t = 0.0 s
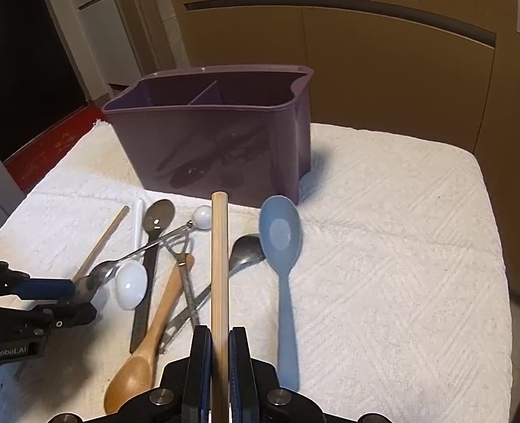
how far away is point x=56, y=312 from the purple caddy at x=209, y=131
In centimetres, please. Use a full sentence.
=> The real-world distance between the purple caddy at x=209, y=131 and point x=56, y=312 is approximately 18.2 cm.
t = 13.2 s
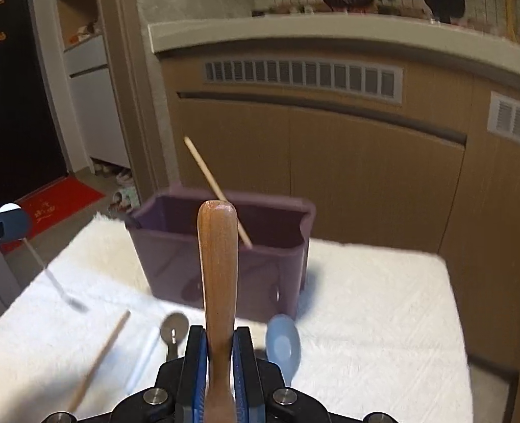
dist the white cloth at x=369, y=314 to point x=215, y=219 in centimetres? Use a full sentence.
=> The distance separating the white cloth at x=369, y=314 and point x=215, y=219 is roughly 29.2 cm.
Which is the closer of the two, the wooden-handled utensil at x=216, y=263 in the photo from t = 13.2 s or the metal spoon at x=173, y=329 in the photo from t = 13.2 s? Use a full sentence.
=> In the depth comparison of the wooden-handled utensil at x=216, y=263 in the photo from t = 13.2 s and the metal spoon at x=173, y=329 in the photo from t = 13.2 s, the closer one is the wooden-handled utensil.
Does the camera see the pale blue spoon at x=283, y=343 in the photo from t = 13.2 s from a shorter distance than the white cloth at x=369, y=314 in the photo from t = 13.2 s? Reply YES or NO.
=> YES.
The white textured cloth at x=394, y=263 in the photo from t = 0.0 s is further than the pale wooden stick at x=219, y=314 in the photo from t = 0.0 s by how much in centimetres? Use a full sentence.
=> Measured from the camera, the white textured cloth at x=394, y=263 in the photo from t = 0.0 s sits behind the pale wooden stick at x=219, y=314 in the photo from t = 0.0 s by 11.6 cm.
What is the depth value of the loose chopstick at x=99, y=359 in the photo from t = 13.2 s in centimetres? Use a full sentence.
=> The distance between the lens and the loose chopstick at x=99, y=359 in the photo from t = 13.2 s is 27.9 cm.
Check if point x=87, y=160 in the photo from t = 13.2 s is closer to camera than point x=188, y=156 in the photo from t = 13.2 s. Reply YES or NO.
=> NO.
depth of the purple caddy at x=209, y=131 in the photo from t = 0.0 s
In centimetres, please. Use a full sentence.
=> The purple caddy at x=209, y=131 in the photo from t = 0.0 s has a depth from the camera of 24.4 cm.
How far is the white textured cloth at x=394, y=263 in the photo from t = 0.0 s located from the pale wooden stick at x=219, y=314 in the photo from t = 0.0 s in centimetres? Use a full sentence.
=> Measured point to point, the white textured cloth at x=394, y=263 in the photo from t = 0.0 s and the pale wooden stick at x=219, y=314 in the photo from t = 0.0 s are 17.0 cm apart.
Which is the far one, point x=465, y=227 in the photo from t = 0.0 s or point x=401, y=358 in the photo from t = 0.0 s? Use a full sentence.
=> Of point x=465, y=227 in the photo from t = 0.0 s and point x=401, y=358 in the photo from t = 0.0 s, the camera is farther from point x=465, y=227 in the photo from t = 0.0 s.
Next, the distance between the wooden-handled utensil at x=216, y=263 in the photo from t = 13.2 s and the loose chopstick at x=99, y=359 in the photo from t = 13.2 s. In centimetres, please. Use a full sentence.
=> Going straight from the wooden-handled utensil at x=216, y=263 in the photo from t = 13.2 s to the loose chopstick at x=99, y=359 in the photo from t = 13.2 s covers 27.4 cm.
